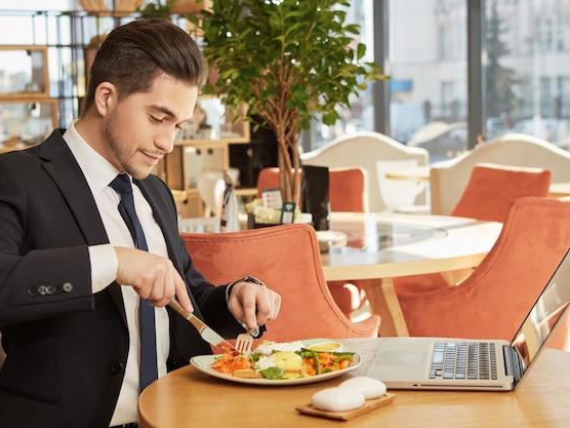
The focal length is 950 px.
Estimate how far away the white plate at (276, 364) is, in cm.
157.1
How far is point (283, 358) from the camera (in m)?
1.611
